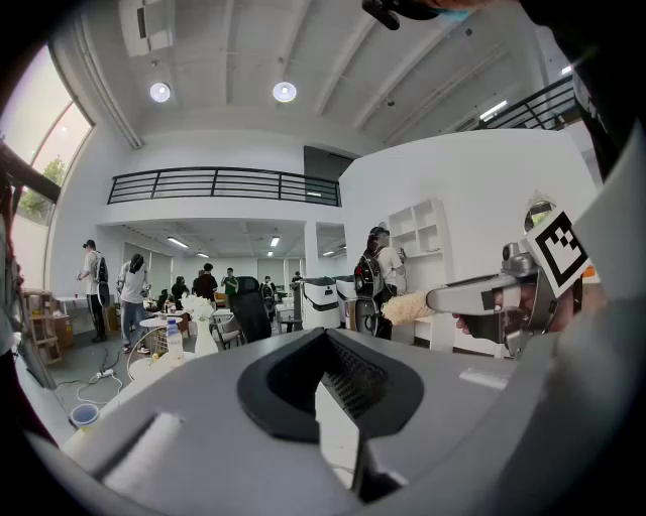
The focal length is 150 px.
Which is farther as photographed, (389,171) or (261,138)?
(261,138)

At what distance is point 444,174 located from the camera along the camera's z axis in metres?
1.49

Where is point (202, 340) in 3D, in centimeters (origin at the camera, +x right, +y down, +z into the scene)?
(-50.0, 35.8, 49.1)

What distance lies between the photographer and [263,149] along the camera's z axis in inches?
134.85

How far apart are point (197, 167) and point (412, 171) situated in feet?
14.21

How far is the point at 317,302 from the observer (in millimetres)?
2213

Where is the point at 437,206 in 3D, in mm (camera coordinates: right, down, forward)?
(1375, -585, 1508)

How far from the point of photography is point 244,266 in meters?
6.04

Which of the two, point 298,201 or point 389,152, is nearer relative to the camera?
point 389,152

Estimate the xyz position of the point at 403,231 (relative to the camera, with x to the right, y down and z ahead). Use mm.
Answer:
(1232, -363, 2129)

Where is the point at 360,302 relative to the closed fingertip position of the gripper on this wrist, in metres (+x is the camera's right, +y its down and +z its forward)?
(0.424, 0.478, 1.507)

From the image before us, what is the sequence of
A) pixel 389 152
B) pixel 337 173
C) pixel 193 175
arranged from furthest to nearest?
pixel 337 173 → pixel 193 175 → pixel 389 152

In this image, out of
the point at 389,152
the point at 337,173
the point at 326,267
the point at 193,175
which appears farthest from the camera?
the point at 326,267

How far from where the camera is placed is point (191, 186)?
2609mm

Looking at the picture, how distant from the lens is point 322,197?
385.7 cm

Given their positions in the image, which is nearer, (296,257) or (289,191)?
(289,191)

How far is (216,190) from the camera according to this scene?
2849 mm

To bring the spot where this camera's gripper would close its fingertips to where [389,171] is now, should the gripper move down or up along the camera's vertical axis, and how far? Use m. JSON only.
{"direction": "up", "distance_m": 1.511}

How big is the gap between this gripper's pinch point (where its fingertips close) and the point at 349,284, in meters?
2.65

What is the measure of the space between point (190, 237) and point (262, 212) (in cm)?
317.4

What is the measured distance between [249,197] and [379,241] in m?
2.83

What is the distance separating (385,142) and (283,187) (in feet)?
16.49

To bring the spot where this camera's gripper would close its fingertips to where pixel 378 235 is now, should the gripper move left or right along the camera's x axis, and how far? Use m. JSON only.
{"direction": "right", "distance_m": 0.614}

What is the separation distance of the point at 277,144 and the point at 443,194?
416.1 cm

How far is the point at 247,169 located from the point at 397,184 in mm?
3237

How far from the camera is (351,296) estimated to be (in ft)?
8.62

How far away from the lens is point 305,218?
11.046 feet
